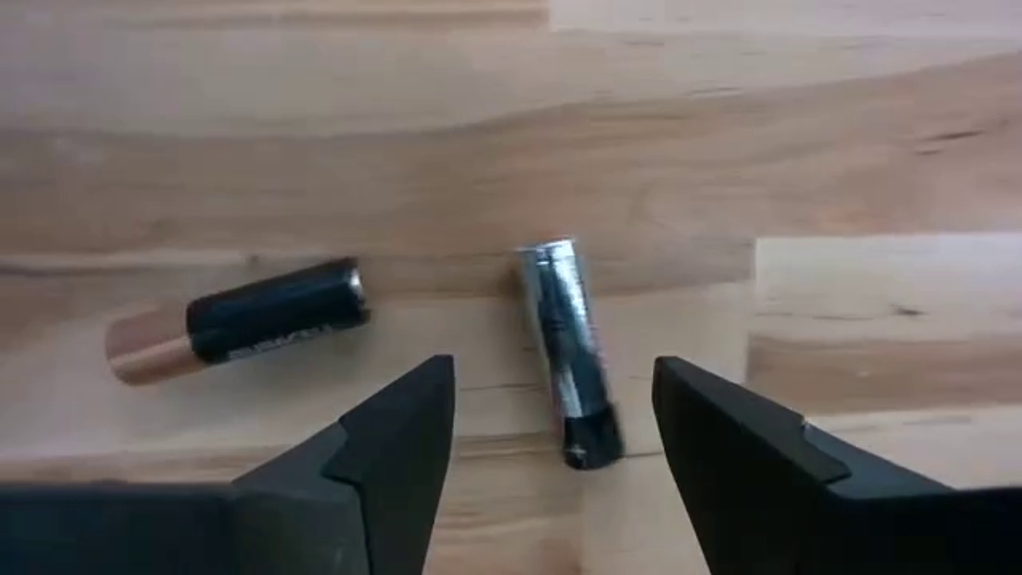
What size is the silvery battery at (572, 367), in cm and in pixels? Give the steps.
Actual size ≈ 5.0 cm
Edges: (544, 242), (596, 468)
Size in pixels = √((596 - 544)² + (468 - 242)²) = 232 px
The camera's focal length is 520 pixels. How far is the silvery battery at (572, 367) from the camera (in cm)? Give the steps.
Distance = focal length · actual size / size in pixels = 520 · 5.0 / 232 = 11.2 cm
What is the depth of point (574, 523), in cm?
12.6
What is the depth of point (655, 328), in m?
0.120
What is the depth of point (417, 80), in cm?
10.5
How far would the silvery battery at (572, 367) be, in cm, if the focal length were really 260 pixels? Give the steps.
Distance = focal length · actual size / size in pixels = 260 · 5.0 / 232 = 5.6 cm
